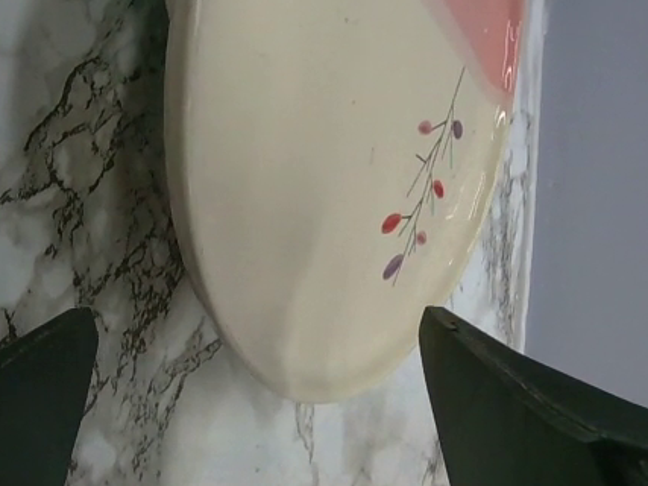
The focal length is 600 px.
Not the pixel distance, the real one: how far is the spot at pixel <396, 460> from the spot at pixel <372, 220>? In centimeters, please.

15.9 cm

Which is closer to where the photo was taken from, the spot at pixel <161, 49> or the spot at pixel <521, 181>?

The spot at pixel <161, 49>

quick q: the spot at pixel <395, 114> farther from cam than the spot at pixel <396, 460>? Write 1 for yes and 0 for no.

0

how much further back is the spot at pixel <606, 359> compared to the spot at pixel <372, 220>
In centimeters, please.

19.9 cm

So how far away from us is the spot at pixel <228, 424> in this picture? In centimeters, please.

22.7 cm

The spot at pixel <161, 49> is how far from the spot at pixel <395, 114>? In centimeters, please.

8.4 cm

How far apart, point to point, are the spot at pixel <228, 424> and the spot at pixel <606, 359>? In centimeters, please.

29.4 cm

